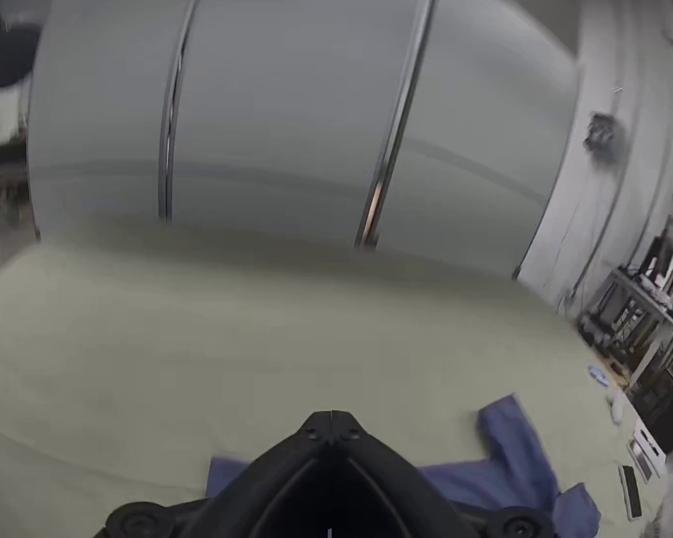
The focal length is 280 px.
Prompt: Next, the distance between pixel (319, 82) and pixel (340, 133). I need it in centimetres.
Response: around 26 centimetres

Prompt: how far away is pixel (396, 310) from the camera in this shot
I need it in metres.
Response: around 0.69 metres

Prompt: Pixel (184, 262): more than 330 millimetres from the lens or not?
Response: yes

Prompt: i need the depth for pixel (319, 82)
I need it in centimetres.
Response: around 107 centimetres

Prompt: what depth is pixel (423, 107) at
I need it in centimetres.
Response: around 117 centimetres

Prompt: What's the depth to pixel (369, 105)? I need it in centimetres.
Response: around 115 centimetres

